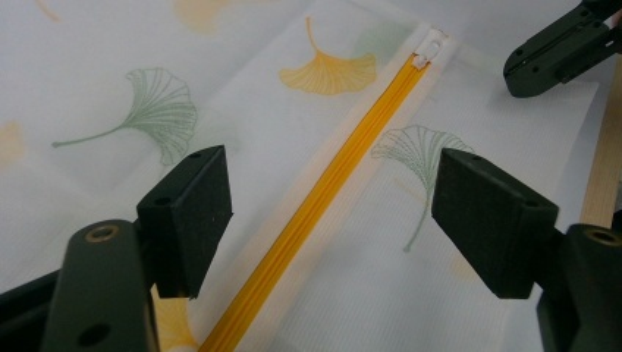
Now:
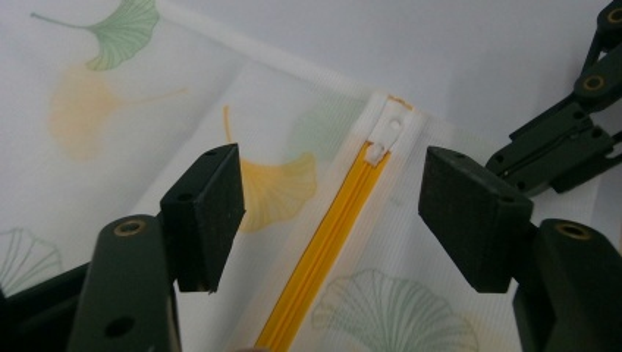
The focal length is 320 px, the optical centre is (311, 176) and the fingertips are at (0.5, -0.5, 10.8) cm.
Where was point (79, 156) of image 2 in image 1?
[199, 31]
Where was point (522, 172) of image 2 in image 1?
[537, 60]
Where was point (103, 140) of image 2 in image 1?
[217, 23]
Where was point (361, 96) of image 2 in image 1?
[410, 25]
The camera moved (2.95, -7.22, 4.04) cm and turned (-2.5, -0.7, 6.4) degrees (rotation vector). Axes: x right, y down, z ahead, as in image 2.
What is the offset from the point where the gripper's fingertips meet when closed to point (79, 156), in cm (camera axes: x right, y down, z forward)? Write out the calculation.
Match in image 1: (199, 31)
Lens distortion: small
Corrected for the turn = (199, 31) rotated by (2.5, 0.7, -6.4) degrees = (185, 28)
Disparity in y = 28 - 156 = -128 px
Pixels from centre = 28 - 176 = -148 px
Depth = (focal length · move down - pixels from centre · move ahead) / disparity = (320 · (-7.22) - (-148) · 4.04) / (-128) = (-2310.4 - (-597.92)) / (-128) = -1712.48 / (-128) = 13.4 cm
Right of the camera = (x - centre x) · depth / focal length = (79 - 311) · 13.4 / 320 = -9.7 cm
Down from the camera = (y - centre y) · depth / focal length = (156 - 176) · 13.4 / 320 = -0.8 cm
Offset = (right, down, depth) - fingertips = (-9.7, -0.8, 13.4) - (0.5, -0.5, 10.8) = (-10.2, -0.3, 2.6) cm
Would closing now pinch that exact spot? no
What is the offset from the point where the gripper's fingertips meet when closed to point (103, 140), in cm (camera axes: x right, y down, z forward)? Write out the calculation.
Match in image 1: (217, 23)
Lens distortion: small
Corrected for the turn = (217, 23) rotated by (2.5, 0.7, -6.4) degrees = (202, 18)
Disparity in y = 18 - 140 = -122 px
Pixels from centre = 18 - 176 = -158 px
Depth = (focal length · move down - pixels from centre · move ahead) / disparity = (320 · (-7.22) - (-158) · 4.04) / (-122) = (-2310.4 - (-638.32)) / (-122) = -1672.08 / (-122) = 13.7 cm
Right of the camera = (x - centre x) · depth / focal length = (103 - 311) · 13.7 / 320 = -8.9 cm
Down from the camera = (y - centre y) · depth / focal length = (140 - 176) · 13.7 / 320 = -1.5 cm
Offset = (right, down, depth) - fingertips = (-8.9, -1.5, 13.7) - (0.5, -0.5, 10.8) = (-9.4, -1.0, 2.9) cm
Would closing now pinch that exact spot? no
